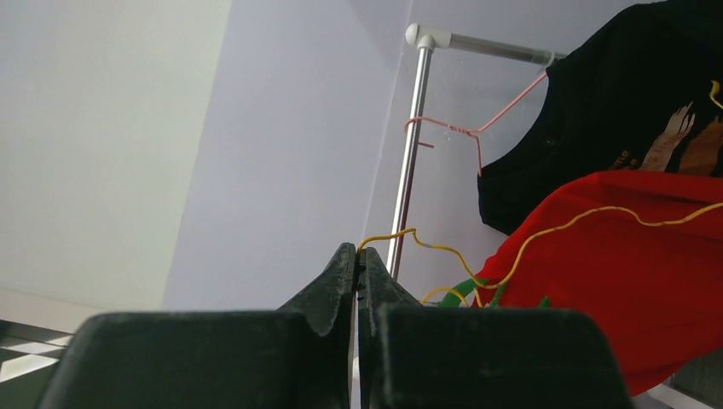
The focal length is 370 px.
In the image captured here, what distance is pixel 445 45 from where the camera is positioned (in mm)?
533

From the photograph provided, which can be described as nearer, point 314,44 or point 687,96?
point 687,96

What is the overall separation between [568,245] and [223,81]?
2.167 feet

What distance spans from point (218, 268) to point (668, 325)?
69.9 cm

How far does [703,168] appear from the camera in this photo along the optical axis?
511 mm

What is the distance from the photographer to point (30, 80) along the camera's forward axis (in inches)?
31.75

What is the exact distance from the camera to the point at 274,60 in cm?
72.6

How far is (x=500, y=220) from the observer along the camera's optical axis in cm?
65.7

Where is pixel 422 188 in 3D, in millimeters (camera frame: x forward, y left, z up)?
(704, -117, 35)

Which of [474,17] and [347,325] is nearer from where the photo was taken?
[347,325]

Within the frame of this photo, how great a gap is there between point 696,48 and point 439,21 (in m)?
0.459

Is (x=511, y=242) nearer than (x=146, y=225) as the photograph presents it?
Yes

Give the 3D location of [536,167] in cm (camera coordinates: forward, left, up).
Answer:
(53.2, -25.4, 5.7)

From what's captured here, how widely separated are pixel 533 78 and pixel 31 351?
1.146 meters

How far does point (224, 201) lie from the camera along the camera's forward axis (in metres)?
0.706

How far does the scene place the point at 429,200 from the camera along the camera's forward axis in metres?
0.702

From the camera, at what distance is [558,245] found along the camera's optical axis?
40.8 centimetres
